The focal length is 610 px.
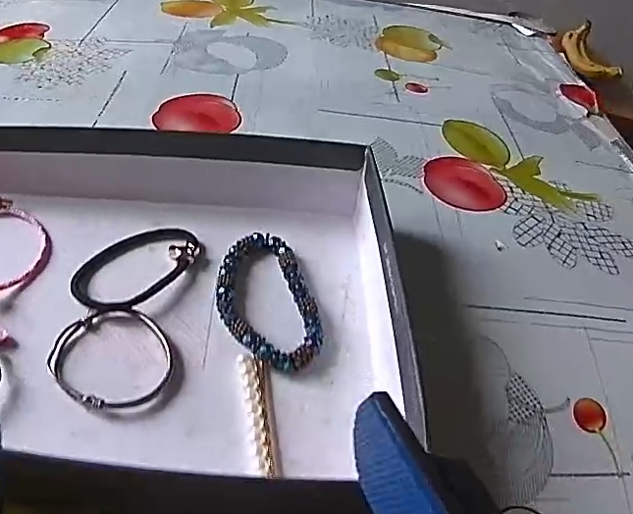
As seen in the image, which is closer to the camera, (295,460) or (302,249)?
(295,460)

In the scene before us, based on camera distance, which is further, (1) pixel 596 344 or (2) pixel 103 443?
(1) pixel 596 344

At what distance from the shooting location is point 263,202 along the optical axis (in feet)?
0.956

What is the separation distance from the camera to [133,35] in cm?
45.2

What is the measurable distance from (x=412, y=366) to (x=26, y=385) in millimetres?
136

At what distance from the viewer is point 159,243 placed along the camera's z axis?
10.45 inches

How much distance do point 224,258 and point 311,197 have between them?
0.058 metres

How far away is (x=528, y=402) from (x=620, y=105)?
117.6 centimetres

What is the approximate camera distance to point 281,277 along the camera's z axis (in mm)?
261

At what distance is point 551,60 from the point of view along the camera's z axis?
1.762ft

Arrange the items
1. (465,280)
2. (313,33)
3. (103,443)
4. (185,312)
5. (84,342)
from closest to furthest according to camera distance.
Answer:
(103,443) → (84,342) → (185,312) → (465,280) → (313,33)

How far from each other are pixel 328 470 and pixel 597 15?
5.022 ft

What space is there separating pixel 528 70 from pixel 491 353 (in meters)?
0.349

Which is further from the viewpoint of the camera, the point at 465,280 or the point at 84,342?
the point at 465,280

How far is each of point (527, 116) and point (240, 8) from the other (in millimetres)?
275

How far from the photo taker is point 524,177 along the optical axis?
0.362 metres

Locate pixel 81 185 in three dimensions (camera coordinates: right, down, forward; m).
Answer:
(-0.114, -0.035, 0.278)

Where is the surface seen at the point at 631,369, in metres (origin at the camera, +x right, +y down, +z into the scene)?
(0.151, 0.050, 0.253)

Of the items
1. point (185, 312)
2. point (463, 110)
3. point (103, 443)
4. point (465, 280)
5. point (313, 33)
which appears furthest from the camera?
point (313, 33)

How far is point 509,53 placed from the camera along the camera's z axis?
20.83 inches

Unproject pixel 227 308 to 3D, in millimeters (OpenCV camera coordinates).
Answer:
(-35, 20, 236)

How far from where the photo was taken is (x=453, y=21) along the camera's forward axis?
1.879 feet

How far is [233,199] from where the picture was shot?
28.9cm
